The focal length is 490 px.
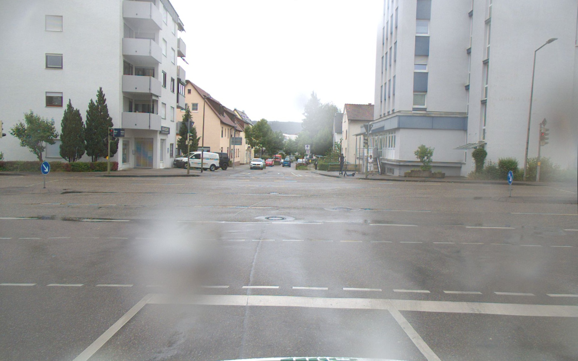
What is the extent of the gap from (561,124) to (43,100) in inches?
1504

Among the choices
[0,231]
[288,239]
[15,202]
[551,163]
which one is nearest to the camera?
[288,239]

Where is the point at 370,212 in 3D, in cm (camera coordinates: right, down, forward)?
(275, 118, 1734)

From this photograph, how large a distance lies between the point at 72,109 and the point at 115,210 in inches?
790

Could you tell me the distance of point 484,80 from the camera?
118ft

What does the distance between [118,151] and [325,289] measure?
33.8 metres

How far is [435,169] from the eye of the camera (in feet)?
132

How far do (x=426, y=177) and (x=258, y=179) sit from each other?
1251cm

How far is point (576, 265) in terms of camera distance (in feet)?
29.8

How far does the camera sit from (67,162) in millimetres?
37438

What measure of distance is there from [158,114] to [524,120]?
95.4ft

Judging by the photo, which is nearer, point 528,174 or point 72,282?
point 72,282

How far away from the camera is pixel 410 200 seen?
70.1 feet

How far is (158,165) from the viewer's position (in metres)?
42.7

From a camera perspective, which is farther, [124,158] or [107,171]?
[124,158]

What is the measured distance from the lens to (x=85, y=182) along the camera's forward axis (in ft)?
90.2

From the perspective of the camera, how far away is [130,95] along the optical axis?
40427mm

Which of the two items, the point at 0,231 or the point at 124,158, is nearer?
the point at 0,231

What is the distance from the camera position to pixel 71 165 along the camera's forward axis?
3390 centimetres

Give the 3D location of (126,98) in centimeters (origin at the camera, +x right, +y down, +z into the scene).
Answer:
(-1357, -612, 3938)

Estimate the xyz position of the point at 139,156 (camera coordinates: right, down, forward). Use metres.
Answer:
(-13.33, -1.75, 42.06)

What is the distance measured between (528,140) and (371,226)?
22.6 m

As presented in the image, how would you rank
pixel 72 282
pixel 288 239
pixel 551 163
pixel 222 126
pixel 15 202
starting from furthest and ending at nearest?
pixel 222 126
pixel 551 163
pixel 15 202
pixel 288 239
pixel 72 282
